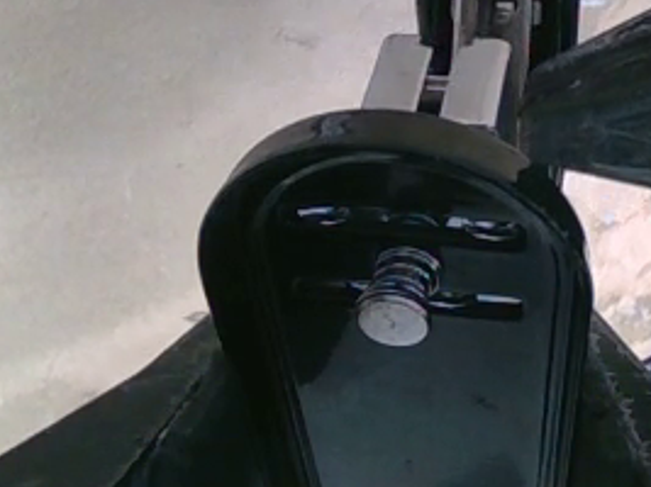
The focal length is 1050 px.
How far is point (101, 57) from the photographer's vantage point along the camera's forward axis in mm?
231

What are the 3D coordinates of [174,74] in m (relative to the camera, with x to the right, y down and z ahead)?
(-0.033, -0.039, 0.241)

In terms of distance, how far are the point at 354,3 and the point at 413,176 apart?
0.558 feet

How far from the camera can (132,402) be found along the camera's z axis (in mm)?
104

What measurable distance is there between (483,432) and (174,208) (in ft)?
0.565

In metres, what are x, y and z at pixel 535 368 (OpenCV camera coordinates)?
(0.020, 0.012, 0.101)

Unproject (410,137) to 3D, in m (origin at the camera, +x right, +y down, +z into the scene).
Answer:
(0.007, -0.009, 0.089)

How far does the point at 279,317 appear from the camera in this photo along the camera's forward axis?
4.04 inches

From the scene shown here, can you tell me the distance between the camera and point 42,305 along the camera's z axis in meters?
0.272

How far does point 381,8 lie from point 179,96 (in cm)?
5.3

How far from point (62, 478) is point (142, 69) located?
0.162 meters

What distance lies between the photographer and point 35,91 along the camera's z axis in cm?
22.9

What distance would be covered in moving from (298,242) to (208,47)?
153 mm

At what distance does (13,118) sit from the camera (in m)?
0.231

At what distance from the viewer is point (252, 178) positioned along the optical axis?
9.2 centimetres

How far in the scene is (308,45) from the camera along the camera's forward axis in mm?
253

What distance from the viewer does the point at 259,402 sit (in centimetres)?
11.7
